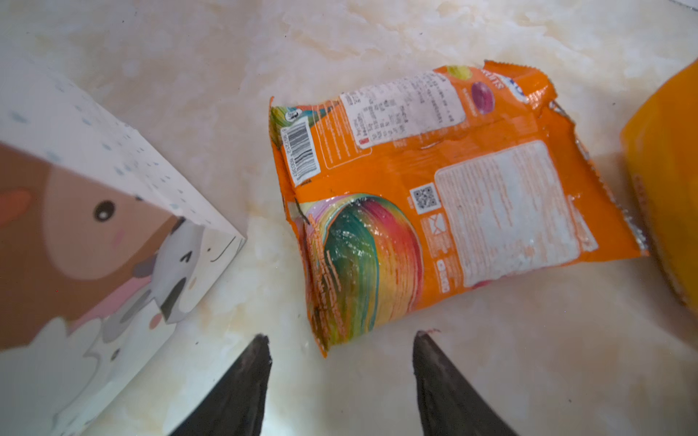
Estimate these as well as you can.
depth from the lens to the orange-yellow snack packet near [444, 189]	4.5 inches
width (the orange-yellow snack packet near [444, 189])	5.9 inches
